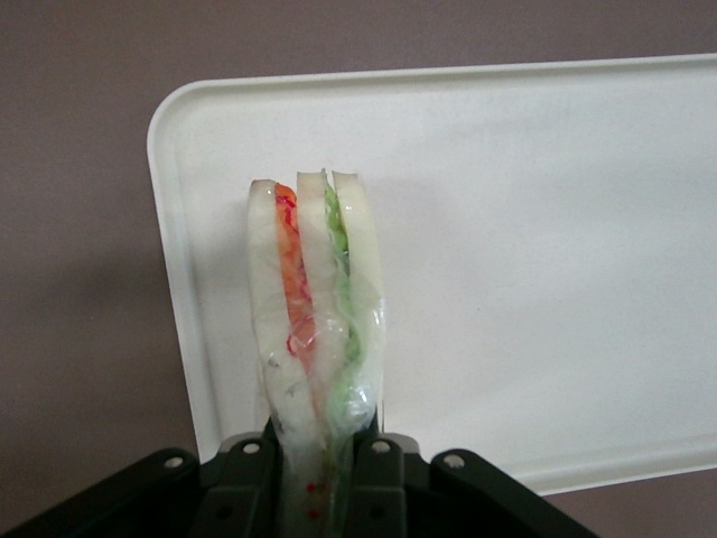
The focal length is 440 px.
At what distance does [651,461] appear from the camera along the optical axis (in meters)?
0.303

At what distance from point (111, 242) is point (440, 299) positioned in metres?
0.189

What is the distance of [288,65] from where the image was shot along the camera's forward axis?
9.04 inches

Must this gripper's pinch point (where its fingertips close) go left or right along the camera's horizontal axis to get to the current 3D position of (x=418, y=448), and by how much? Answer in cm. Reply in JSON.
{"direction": "right", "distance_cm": 2.8}

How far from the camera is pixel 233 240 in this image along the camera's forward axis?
0.241m

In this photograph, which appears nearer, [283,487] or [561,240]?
[283,487]

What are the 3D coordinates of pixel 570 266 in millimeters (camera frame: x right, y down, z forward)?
(130, -5, 269)

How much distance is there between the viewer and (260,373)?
9.34 inches

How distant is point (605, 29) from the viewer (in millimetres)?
244

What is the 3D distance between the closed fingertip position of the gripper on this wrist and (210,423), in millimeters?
128

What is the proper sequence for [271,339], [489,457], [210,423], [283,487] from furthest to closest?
[489,457]
[210,423]
[271,339]
[283,487]

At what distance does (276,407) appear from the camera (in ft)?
0.451

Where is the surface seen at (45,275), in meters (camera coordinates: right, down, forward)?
(-0.173, 0.000, 0.236)

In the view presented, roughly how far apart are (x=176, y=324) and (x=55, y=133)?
0.383 ft

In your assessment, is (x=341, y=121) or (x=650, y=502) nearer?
(x=341, y=121)

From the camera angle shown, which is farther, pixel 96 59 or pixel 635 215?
pixel 635 215

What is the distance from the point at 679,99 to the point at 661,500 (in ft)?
0.897

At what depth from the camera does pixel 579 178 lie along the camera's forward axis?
259 millimetres

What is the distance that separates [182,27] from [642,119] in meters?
0.263

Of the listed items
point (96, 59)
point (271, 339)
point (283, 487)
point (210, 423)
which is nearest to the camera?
point (283, 487)

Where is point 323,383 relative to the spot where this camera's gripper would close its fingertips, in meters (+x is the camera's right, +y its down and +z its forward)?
(0.000, -0.018, -0.026)

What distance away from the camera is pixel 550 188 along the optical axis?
25.8 centimetres

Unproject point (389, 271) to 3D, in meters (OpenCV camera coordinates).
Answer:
(0.016, -0.002, 0.255)

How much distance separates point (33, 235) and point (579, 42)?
1.049 ft

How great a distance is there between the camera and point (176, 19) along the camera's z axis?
0.220 meters

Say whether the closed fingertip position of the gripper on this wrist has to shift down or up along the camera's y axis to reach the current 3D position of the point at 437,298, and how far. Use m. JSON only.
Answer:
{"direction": "up", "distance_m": 0.038}
